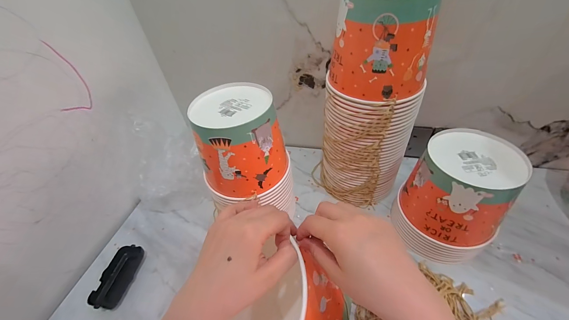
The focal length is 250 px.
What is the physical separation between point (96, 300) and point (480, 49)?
83.2 cm

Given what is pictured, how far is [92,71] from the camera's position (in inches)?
18.20

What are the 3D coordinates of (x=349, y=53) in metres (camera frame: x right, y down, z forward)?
(0.094, -0.154, 0.354)

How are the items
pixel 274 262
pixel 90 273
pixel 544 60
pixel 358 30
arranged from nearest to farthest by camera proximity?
pixel 274 262
pixel 358 30
pixel 544 60
pixel 90 273

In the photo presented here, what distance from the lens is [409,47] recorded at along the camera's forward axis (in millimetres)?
324

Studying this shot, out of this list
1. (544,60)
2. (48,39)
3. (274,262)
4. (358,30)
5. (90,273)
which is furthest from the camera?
(90,273)

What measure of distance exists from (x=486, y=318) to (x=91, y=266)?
28.64 inches

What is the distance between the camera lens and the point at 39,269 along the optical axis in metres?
0.438

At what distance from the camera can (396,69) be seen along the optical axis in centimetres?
33.9

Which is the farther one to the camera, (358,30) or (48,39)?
(48,39)

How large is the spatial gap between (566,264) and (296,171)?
52.2cm

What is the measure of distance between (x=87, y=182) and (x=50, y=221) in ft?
0.286

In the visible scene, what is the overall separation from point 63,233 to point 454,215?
687 millimetres

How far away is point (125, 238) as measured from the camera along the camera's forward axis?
21.31 inches

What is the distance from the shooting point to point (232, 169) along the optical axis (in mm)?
374

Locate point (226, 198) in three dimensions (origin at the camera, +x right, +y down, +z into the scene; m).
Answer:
(-0.100, 0.066, 0.420)

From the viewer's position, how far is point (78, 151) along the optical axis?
1.539ft

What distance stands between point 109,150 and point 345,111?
49.3 cm

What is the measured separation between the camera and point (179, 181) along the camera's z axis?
567 mm

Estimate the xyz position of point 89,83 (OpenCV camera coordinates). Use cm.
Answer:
(-36.8, -14.5, 46.4)

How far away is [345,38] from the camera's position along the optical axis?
0.352 m

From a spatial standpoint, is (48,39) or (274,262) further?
(48,39)

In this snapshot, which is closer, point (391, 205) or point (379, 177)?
point (379, 177)
